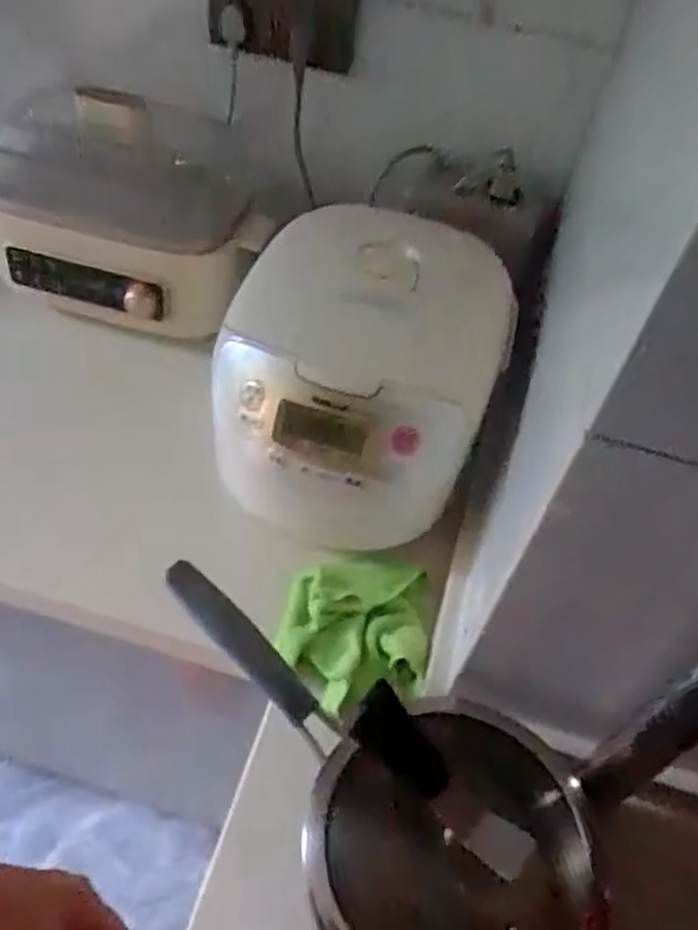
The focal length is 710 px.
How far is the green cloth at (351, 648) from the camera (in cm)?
63.4
